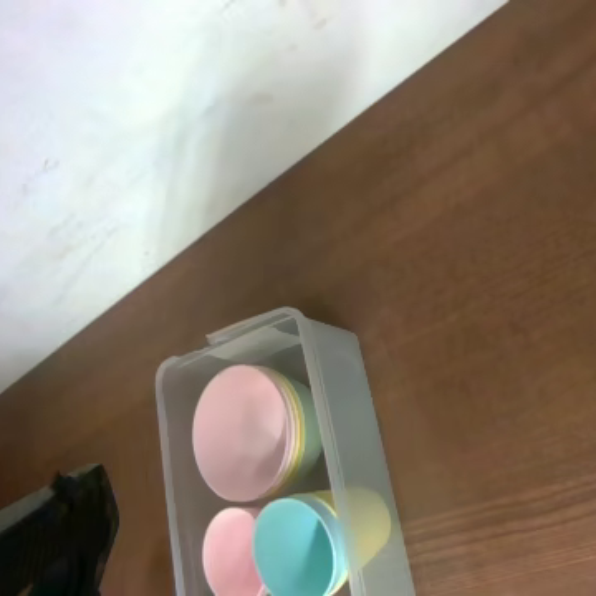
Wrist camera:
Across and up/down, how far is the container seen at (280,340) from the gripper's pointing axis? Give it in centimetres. left: 8.7 cm / down: 17.1 cm
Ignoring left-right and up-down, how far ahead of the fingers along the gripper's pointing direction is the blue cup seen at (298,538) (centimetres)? 21.4 cm
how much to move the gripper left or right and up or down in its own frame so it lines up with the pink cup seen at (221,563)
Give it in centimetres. left: 12.9 cm / down: 32.0 cm
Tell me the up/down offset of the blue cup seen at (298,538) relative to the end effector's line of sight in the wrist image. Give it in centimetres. down: 25.8 cm
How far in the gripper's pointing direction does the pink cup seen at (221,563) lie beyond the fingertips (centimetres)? 24.3 cm
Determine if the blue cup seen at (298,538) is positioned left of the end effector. yes
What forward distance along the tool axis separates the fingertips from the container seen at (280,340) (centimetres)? 36.0 cm
